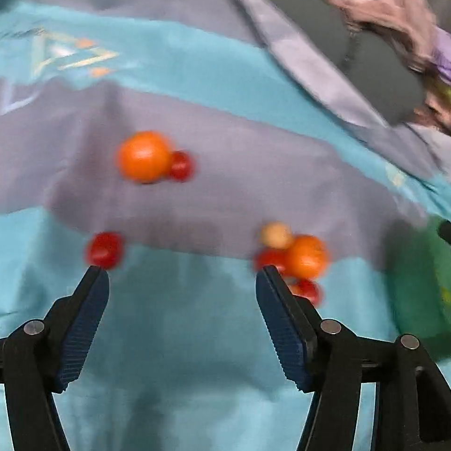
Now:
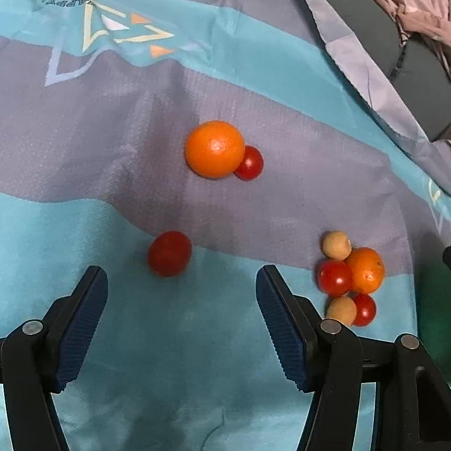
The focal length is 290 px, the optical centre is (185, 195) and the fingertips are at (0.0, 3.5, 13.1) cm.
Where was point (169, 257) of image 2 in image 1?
[104, 254]
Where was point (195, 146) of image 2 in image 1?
[126, 156]
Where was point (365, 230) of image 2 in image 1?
[308, 218]
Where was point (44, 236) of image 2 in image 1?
[1, 242]
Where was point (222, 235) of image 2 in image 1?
[157, 233]
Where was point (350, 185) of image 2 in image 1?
[292, 177]
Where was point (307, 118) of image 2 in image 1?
[244, 119]
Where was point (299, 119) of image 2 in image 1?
[237, 121]
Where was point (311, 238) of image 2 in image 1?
[250, 230]
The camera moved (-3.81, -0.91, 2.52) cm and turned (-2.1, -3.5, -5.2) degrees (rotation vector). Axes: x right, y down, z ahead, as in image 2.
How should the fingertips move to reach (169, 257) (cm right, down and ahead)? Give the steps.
In image 1: (104, 254)
Lens distortion: too large to triangulate
Depth by eye ~ 16.9 cm
Right of the camera = (x - centre x) * depth / focal length = (169 - 185) * 16.9 / 290 = -0.9 cm
Down from the camera = (y - centre y) * depth / focal length = (257 - 195) * 16.9 / 290 = 3.6 cm
Offset = (right, down, depth) - fingertips = (-0.9, 3.6, 16.9) - (0.0, 3.5, 13.1) = (-0.9, 0.1, 3.8) cm
Between the fingers? no
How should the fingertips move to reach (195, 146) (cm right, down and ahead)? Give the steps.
In image 1: (126, 156)
Lens distortion: small
Corrected for the turn = (126, 156) rotated by (2.1, 3.5, 5.2) degrees = (148, 141)
Disparity in x = 148 - 195 = -47 px
Pixels from centre = 148 - 185 = -37 px
Depth = (focal length * move right - pixels from centre * move ahead) / disparity = (290 * (-3.81) - (-37) * 2.52) / (-47) = (-1104.9 - (-93.24)) / (-47) = -1011.66 / (-47) = 21.5 cm
Right of the camera = (x - centre x) * depth / focal length = (195 - 185) * 21.5 / 290 = 0.7 cm
Down from the camera = (y - centre y) * depth / focal length = (146 - 195) * 21.5 / 290 = -3.6 cm
Offset = (right, down, depth) - fingertips = (0.7, -3.6, 21.5) - (0.0, 3.5, 13.1) = (0.7, -7.1, 8.4) cm
Between the fingers? no
